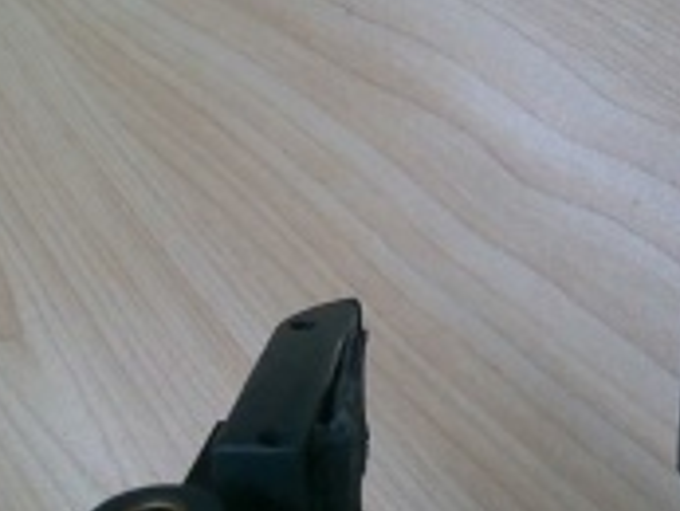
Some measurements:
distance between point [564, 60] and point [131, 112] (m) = 0.109
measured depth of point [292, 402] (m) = 0.081
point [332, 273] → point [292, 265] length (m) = 0.010
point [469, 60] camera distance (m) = 0.203
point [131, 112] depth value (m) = 0.228
